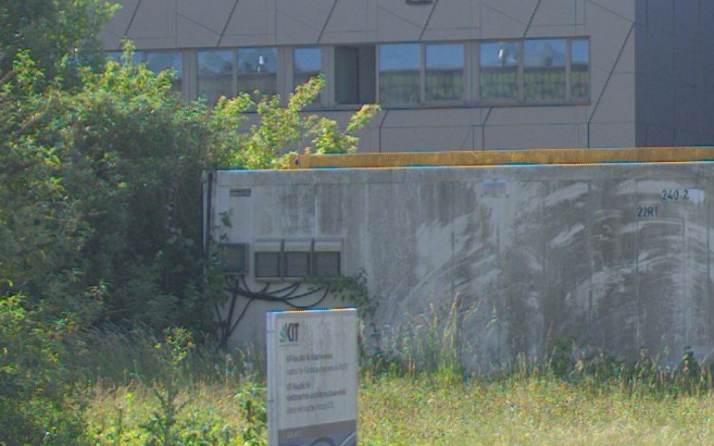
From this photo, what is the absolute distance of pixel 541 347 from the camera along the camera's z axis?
32.2 meters

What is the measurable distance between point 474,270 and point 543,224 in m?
0.87

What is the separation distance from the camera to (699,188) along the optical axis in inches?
1247

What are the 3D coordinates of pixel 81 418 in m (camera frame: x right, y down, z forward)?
(-1.94, 1.37, 22.54)

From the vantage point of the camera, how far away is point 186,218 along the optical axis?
114 ft

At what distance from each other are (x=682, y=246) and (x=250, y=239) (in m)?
4.61

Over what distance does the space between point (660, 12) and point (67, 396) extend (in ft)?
184

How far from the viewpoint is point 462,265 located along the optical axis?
32549 millimetres

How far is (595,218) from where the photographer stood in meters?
32.1

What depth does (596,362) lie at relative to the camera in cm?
3192

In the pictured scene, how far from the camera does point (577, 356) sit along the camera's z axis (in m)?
32.1

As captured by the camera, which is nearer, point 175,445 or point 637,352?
point 175,445

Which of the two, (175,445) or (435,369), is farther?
(435,369)

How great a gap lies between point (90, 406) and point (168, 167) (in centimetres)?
1067

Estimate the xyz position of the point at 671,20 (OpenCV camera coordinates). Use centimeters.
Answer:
(781, -501, 7868)

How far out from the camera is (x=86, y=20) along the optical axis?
3938 cm

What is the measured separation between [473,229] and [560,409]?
4.99 metres

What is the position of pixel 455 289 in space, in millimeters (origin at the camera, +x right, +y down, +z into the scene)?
(1005, 677, 32602)

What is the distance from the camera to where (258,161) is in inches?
1327

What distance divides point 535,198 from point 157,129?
167 inches
